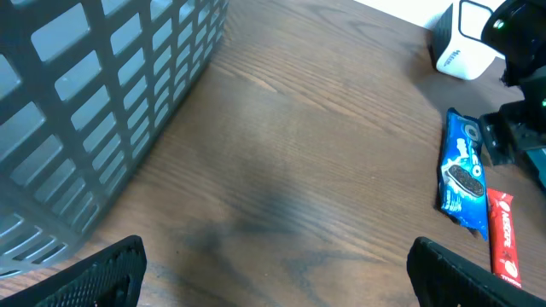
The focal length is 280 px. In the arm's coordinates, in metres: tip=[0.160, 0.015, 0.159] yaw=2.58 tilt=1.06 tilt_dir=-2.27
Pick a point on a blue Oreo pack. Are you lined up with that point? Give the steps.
Blue Oreo pack: at (463, 196)
Where the gripper would land if lowered vertically: (224, 303)
Offset right in the picture ≈ 0.273 m
Offset up in the picture ≈ 0.120 m
Picture right, in the arm's axes = (cos(yaw), sin(yaw)) = (cos(2.58), sin(2.58)) = (-0.846, 0.533)
Picture up, in the arm's axes = (-sin(yaw), cos(yaw)) = (-0.533, -0.846)
Move = offset right × picture right + offset up × picture up = 0.273 × (-0.846, 0.533) + 0.120 × (-0.533, -0.846) = (-0.295, 0.044) m
New position = tip + move = (0.160, 0.015) + (-0.295, 0.044) = (-0.135, 0.059) m
Distance to move = √((-0.295)² + 0.044²) = 0.298 m
Lined up (within 0.02 m)? 0.298 ≥ 0.02, so no
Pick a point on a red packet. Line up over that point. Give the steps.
Red packet: at (505, 267)
Where the gripper would land if lowered vertically: (224, 303)
Offset right in the picture ≈ 0.306 m
Offset up in the picture ≈ 0.044 m
Picture right, in the arm's axes = (cos(yaw), sin(yaw)) = (cos(2.58), sin(2.58)) = (-0.846, 0.533)
Picture up, in the arm's axes = (-sin(yaw), cos(yaw)) = (-0.533, -0.846)
Move = offset right × picture right + offset up × picture up = 0.306 × (-0.846, 0.533) + 0.044 × (-0.533, -0.846) = (-0.282, 0.126) m
New position = tip + move = (0.160, 0.015) + (-0.282, 0.126) = (-0.122, 0.141) m
Distance to move = √((-0.282)² + 0.126²) = 0.309 m
Lined up before moving (within 0.02 m)? 0.309 ≥ 0.02, so no
